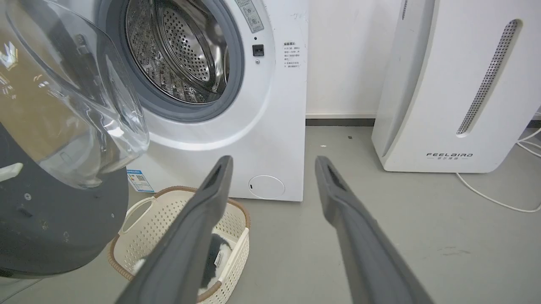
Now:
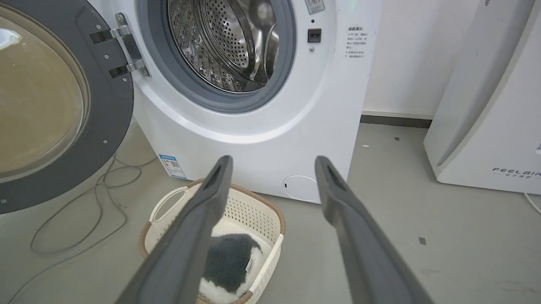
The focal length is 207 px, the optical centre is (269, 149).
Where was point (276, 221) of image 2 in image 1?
[241, 217]
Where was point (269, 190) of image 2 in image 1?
[233, 192]
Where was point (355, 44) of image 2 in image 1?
[291, 56]
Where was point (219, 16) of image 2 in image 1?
[178, 34]
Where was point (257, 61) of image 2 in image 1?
[217, 74]
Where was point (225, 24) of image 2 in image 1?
[185, 41]
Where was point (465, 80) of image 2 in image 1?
[394, 82]
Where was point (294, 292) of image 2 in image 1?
[265, 283]
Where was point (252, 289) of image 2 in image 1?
[220, 279]
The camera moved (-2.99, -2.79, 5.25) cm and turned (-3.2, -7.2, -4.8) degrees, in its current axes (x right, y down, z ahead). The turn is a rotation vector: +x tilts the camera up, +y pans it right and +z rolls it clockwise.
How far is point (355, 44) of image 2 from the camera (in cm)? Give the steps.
Same point in image 1: (291, 56)
Lens distortion: small
With the camera's turn undone = (291, 56) rotated by (3.2, 7.2, 4.8) degrees = (327, 43)
Parallax in x = 327 - 355 = -28 px
Pixels from centre = 327 - 269 = 58 px
Depth = (focal length * move right - pixels from centre * move ahead) / parallax = (207 * (-2.99) - 58 * 5.25) / (-28) = (-618.93 - 304.5) / (-28) = -923.43 / (-28) = 33.0 cm
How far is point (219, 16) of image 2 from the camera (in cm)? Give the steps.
Same point in image 1: (178, 34)
Lens distortion: small
With the camera's turn undone = (178, 34) rotated by (3.2, 7.2, 4.8) degrees = (215, 18)
Parallax in x = 215 - 219 = -4 px, too small to triangulate
Estimated depth ~ 70.3 cm
